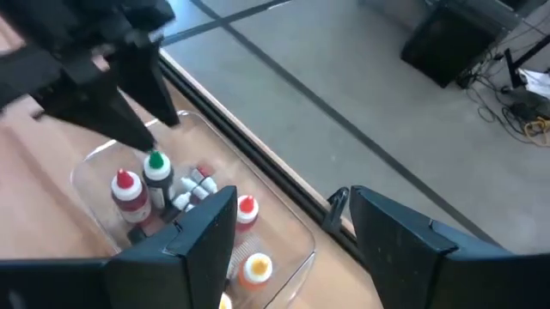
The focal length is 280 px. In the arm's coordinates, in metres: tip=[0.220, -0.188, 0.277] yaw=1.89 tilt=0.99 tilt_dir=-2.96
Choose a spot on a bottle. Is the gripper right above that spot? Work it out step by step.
Bottle: at (157, 166)
Going straight down, the gripper lands at: (233, 303)
Error right in the picture ≈ -0.101 m
Error up in the picture ≈ 0.115 m
Picture right, in the arm's axes = (cos(yaw), sin(yaw)) = (cos(1.89), sin(1.89)) = (-0.314, 0.949)
Picture up, in the arm's axes = (-sin(yaw), cos(yaw)) = (-0.949, -0.314)
Move = error right · picture right + error up · picture up = -0.101 · (-0.314, 0.949) + 0.115 · (-0.949, -0.314) = (-0.077, -0.132) m
Target = tip + move = (0.220, -0.188) + (-0.077, -0.132) = (0.143, -0.320) m
Distance to move = √((-0.077)² + (-0.132)²) = 0.153 m
Lined up (within 0.02 m)? 0.153 ≥ 0.02, so no
